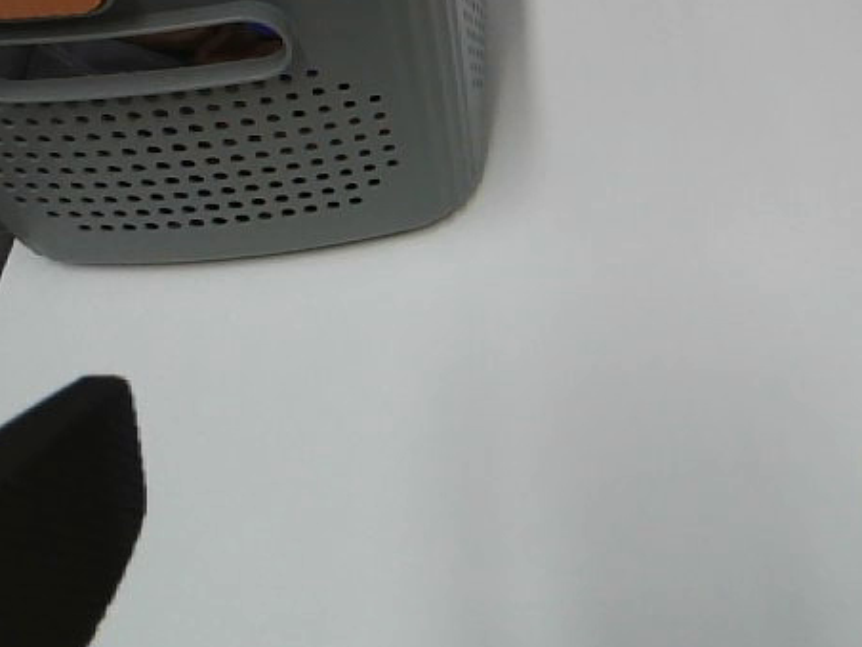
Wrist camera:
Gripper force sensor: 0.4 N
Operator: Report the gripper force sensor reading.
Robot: The gripper force sensor reads 0.4 N.
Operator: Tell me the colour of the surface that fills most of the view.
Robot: The surface is white.
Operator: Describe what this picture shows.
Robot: A grey plastic basket with rows of small holes sits on a plain white surface, with a black shape at the lower left edge.
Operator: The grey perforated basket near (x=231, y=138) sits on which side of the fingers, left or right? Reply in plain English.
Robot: Left, I think.
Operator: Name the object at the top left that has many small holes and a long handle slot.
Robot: A plastic basket.
